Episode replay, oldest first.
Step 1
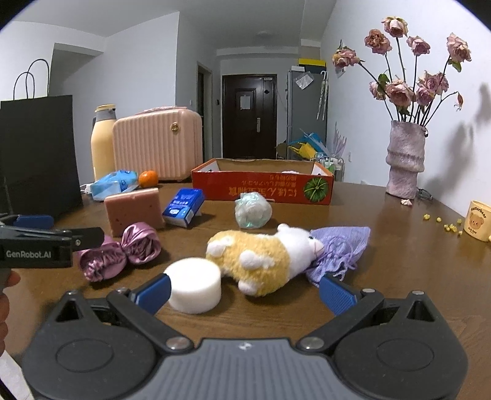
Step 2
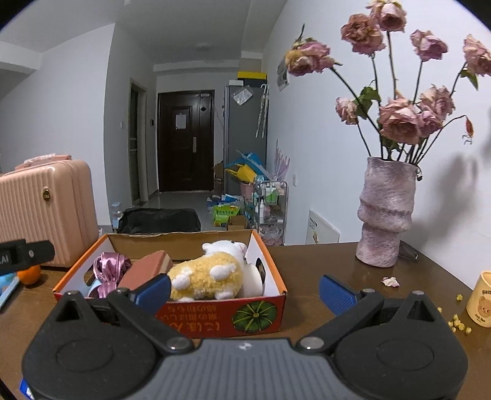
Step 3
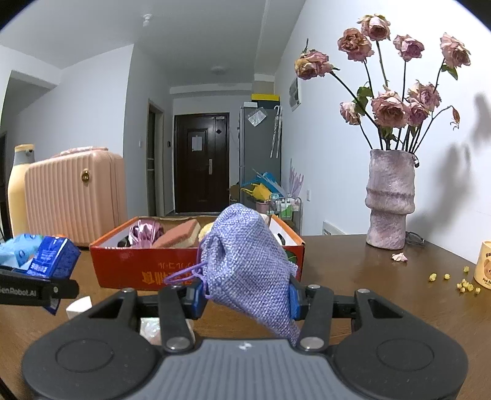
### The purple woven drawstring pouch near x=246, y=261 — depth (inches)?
4.2 inches.

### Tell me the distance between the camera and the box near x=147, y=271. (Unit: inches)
12.0 inches.

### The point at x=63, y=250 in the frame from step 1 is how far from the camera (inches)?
4.3 inches.

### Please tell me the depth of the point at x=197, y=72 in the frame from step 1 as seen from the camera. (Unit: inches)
121.7 inches.

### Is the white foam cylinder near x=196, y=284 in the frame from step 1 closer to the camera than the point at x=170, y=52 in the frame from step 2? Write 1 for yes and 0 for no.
1

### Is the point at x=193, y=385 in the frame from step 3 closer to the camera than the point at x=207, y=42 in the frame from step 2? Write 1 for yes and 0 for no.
1

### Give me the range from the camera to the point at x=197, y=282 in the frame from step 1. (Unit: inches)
8.3 inches.

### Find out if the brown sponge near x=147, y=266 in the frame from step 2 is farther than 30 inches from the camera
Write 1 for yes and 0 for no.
0

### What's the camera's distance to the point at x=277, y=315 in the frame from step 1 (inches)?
8.4 inches.

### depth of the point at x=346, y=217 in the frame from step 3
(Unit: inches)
47.7 inches.

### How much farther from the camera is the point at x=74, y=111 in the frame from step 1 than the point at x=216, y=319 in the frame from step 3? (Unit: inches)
96.2 inches.

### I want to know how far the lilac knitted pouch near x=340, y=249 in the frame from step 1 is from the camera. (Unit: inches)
10.1 inches.

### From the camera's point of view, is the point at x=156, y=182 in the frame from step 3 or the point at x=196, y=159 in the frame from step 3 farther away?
The point at x=196, y=159 in the frame from step 3.

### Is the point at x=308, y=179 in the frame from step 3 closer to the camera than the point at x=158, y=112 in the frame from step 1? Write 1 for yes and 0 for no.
0

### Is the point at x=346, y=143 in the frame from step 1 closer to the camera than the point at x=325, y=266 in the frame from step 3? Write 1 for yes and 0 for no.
0

